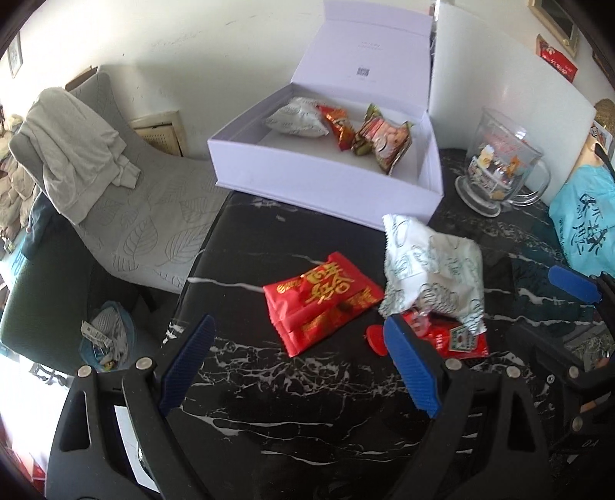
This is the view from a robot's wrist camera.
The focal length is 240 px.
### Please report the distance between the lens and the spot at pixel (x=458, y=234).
0.215 m.

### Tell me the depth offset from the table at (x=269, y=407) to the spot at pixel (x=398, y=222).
0.049 m.

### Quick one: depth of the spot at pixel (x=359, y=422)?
0.123 m.

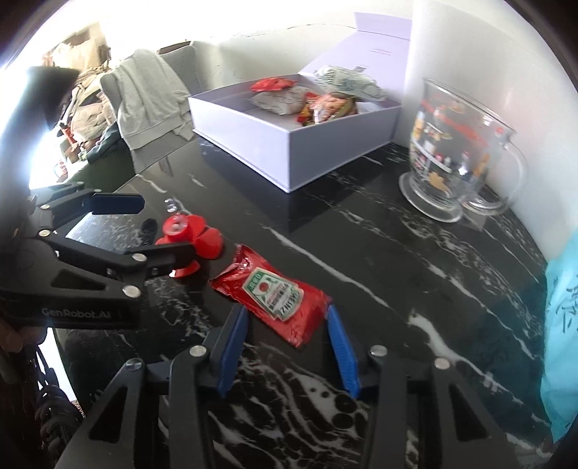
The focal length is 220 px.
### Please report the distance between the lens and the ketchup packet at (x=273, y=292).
0.129 m.

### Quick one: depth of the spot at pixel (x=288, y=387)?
0.105 m.

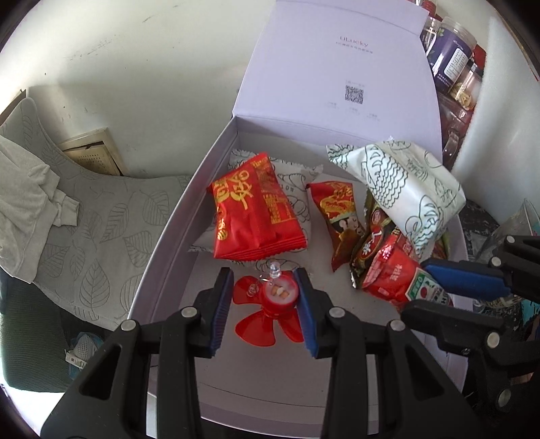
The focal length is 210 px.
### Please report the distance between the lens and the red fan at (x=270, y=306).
0.096 m.

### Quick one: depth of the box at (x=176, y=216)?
0.122 m.

